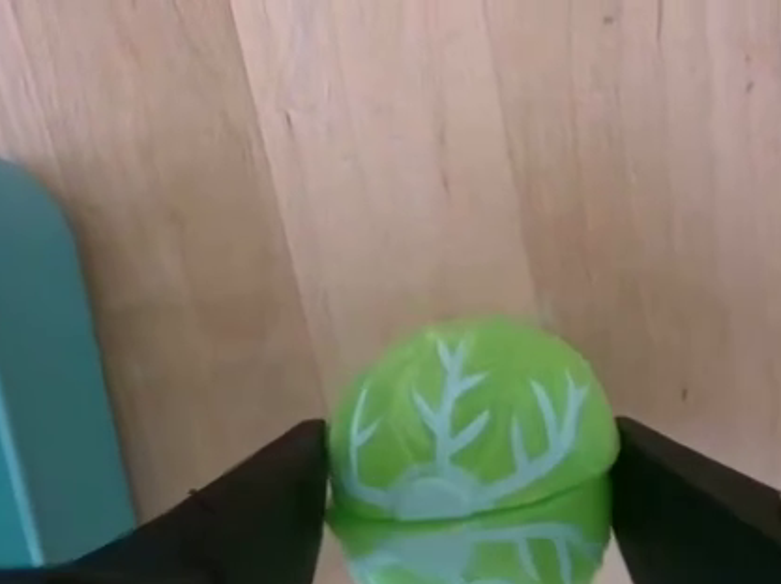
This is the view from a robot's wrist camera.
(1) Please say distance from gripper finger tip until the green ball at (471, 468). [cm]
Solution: 2.2cm
